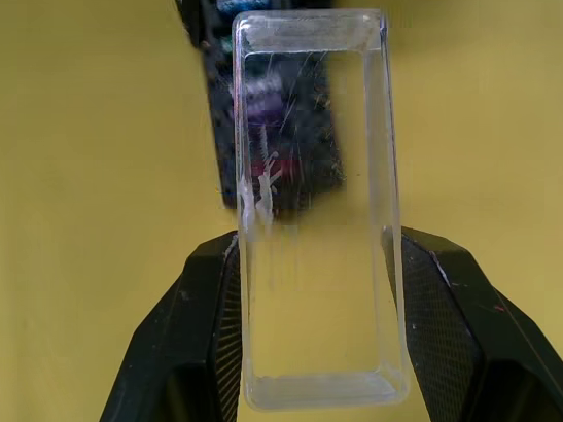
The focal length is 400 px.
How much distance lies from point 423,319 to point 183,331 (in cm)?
4.5

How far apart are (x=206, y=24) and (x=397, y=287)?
131 mm

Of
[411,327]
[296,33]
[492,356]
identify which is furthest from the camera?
[296,33]

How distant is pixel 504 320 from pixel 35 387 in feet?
0.574

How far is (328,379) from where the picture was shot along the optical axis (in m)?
0.102

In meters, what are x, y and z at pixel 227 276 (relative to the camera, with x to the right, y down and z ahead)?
(-0.010, 0.012, 0.073)

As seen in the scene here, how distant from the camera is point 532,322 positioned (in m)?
0.063

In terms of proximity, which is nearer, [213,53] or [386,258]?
[386,258]

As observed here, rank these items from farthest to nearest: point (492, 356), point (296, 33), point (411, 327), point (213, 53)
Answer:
point (213, 53), point (296, 33), point (411, 327), point (492, 356)

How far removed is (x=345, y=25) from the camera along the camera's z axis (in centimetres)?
10.8

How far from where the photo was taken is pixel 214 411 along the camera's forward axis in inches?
2.45

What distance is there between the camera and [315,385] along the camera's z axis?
100 mm

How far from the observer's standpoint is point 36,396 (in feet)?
0.528

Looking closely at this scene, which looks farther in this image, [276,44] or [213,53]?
[213,53]

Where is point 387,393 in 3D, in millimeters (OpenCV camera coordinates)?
(25, 42, 94)

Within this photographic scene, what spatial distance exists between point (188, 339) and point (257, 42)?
8.6 cm

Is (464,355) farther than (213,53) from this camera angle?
No

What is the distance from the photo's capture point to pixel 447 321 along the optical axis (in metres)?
0.067

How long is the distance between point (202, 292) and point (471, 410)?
46 millimetres

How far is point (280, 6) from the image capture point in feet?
0.528

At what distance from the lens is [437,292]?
0.070 meters

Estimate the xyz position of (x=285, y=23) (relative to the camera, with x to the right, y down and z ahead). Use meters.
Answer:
(0.001, -0.051, 0.108)

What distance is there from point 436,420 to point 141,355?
53 mm
